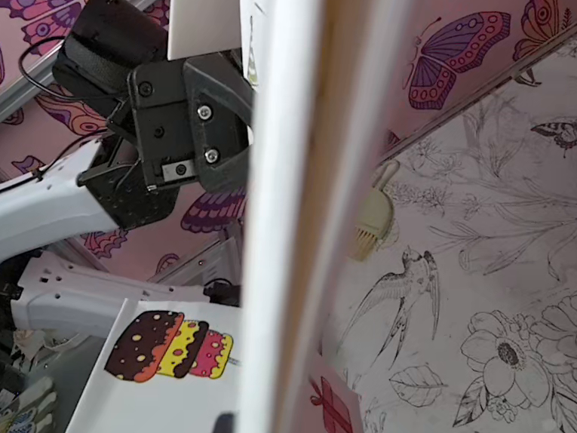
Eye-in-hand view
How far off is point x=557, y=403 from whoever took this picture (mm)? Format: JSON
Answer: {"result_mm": 480}
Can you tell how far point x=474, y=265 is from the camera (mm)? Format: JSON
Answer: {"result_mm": 599}
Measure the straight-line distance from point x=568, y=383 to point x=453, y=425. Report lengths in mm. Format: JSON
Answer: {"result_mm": 104}
